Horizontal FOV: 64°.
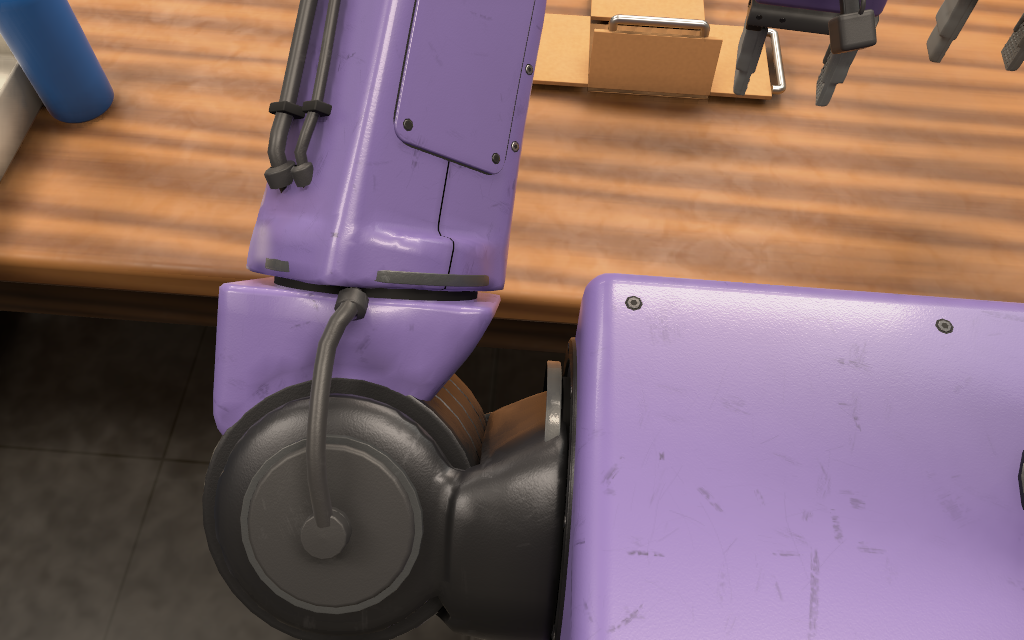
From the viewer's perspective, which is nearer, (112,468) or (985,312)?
(985,312)

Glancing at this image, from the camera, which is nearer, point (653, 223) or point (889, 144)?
point (653, 223)

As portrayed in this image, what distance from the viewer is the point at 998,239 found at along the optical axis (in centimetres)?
84.9

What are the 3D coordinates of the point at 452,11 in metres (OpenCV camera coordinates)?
(-0.021, -0.108, 0.287)

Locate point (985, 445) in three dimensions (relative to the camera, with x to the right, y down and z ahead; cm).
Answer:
(14.7, 3.9, 25.4)

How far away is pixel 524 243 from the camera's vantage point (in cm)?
83.4

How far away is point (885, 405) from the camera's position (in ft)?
0.85

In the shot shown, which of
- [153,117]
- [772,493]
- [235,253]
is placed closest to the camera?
[772,493]

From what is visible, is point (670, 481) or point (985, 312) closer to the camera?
point (670, 481)

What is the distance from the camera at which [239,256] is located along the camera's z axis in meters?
0.82

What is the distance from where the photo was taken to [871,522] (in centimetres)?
24.0

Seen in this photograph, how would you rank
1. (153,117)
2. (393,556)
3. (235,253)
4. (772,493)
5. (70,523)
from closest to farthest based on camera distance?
(772,493) → (393,556) → (235,253) → (153,117) → (70,523)

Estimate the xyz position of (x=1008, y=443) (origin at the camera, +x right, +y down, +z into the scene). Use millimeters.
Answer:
(154, 38, 255)

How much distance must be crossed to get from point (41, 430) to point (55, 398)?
0.07 m

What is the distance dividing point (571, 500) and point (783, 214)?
2.222 ft

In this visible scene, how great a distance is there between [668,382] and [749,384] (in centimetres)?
2.6

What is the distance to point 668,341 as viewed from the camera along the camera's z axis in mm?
272

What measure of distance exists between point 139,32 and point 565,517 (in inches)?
37.82

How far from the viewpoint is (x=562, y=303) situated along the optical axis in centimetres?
80.4

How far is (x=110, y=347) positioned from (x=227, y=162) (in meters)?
0.94

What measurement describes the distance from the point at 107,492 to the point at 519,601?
144.0 cm

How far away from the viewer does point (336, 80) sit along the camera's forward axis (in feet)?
0.94

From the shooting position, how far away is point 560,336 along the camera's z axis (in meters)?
0.89
